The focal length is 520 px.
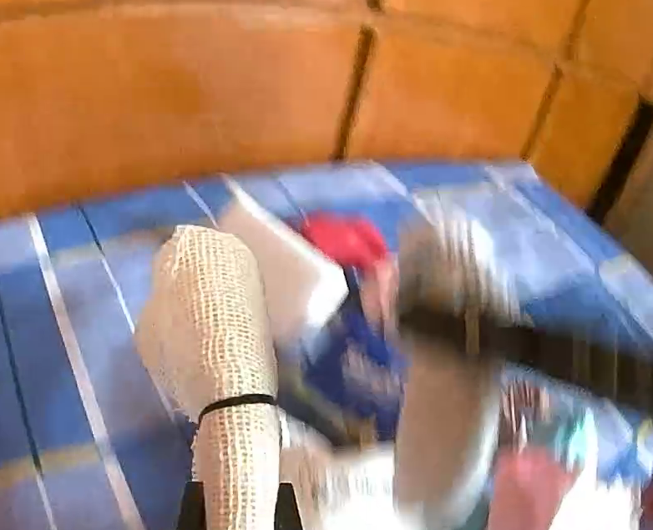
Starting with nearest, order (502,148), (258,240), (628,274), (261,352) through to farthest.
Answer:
(261,352) → (258,240) → (628,274) → (502,148)

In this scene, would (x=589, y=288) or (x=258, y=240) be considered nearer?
(x=258, y=240)

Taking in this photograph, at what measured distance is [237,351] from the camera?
0.114m

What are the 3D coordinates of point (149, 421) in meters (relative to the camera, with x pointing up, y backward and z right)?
(-0.083, -0.254, -0.094)

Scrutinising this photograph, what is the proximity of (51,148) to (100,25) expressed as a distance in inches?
4.29

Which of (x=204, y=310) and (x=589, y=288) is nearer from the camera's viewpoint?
(x=204, y=310)

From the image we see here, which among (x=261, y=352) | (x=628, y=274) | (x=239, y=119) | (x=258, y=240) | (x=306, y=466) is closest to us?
(x=261, y=352)

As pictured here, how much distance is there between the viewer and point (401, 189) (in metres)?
0.530

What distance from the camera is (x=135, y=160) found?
42.0 centimetres

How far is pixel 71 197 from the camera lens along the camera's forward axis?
0.402 m

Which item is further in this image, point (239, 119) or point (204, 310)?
point (239, 119)

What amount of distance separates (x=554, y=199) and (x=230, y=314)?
0.630 meters

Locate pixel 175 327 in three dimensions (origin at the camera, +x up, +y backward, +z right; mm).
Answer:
(-15, -120, -36)

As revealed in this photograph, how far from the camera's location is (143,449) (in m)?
0.240

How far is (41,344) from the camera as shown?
272 mm

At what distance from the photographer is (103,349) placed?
282 mm

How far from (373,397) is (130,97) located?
0.299 m

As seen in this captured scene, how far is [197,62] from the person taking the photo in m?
0.398

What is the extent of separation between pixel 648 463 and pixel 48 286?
46.6 centimetres

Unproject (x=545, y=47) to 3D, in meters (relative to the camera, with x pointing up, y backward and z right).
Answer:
(0.318, -0.641, 0.320)

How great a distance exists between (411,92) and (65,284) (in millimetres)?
425

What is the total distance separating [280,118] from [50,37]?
0.232 meters

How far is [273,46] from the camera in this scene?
430 mm
